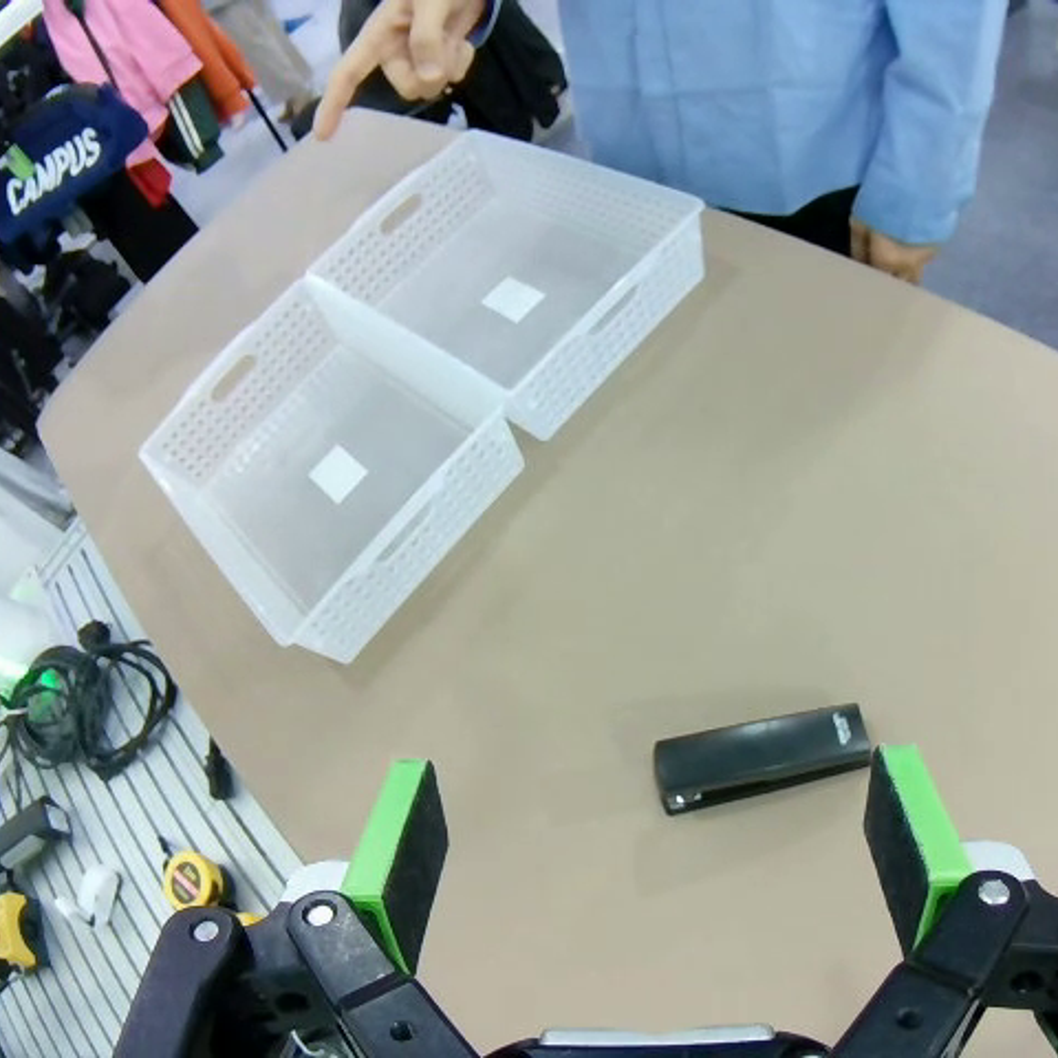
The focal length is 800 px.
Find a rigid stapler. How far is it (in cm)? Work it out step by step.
Pixel: (765, 757)
Opposite edges: (654, 781), (864, 729)
Apparent size = sqrt((864 - 654)^2 + (781 - 729)^2) = 216 px
Actual size ≈ 11.4 cm
Distance = focal length * actual size / apparent size = 800 * 11.4 / 216 = 42.2 cm
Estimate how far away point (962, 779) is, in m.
0.408
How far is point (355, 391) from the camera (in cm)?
65.2
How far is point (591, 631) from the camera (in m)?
0.503
